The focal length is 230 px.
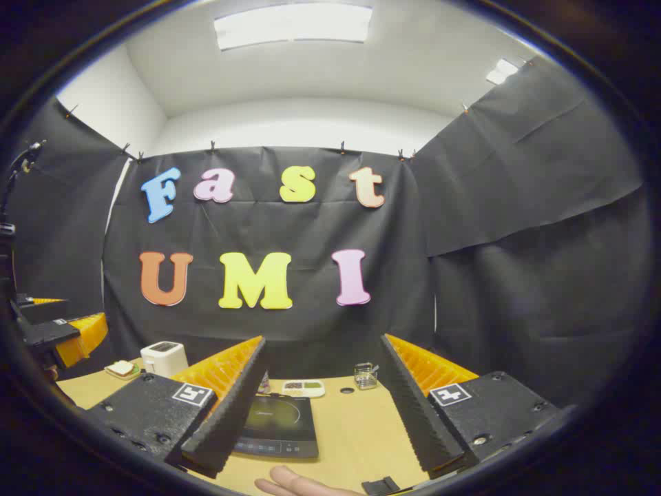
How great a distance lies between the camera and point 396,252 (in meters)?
1.111

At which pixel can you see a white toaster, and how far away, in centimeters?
(164, 357), 55.4 centimeters

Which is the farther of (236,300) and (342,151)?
(342,151)

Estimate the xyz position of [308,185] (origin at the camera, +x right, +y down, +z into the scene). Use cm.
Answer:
(-12.7, -41.0, 123.1)

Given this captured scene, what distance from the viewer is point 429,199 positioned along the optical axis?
1.146 metres

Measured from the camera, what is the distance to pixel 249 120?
6.040 ft

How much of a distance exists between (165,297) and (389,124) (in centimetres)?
265.7

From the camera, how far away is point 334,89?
2.018 m

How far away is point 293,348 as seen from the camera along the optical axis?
36.96 inches

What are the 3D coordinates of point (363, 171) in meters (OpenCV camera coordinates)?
(0.210, -0.536, 1.292)

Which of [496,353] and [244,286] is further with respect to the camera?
[244,286]

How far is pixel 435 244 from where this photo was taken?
1.064m

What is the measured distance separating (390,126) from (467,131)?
146.2 centimetres

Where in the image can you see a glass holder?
(364, 375)

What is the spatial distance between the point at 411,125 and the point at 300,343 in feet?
8.777

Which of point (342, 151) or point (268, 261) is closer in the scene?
point (268, 261)

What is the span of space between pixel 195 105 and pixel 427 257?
10.194 feet

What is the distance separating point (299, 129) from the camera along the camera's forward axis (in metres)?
1.834

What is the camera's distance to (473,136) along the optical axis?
31.09 inches
